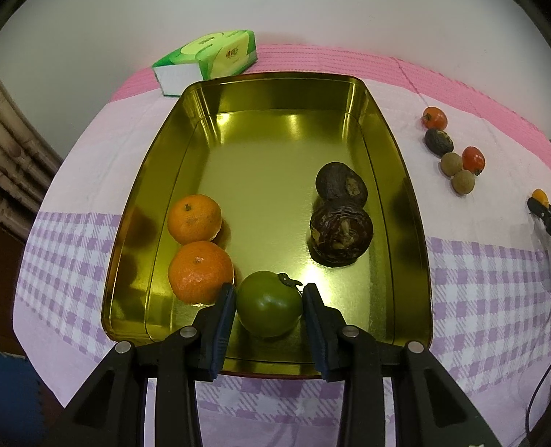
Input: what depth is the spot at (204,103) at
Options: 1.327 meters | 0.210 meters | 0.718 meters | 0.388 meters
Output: 0.210 meters
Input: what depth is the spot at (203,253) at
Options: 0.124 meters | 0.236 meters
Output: 0.124 meters
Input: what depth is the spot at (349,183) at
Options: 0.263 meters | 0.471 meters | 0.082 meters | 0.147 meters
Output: 0.147 meters
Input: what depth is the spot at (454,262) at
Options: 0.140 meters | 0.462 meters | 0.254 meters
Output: 0.140 meters
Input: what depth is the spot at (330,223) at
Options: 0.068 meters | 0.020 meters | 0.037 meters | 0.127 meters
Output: 0.127 meters
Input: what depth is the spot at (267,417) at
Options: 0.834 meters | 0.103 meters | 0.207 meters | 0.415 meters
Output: 0.103 meters
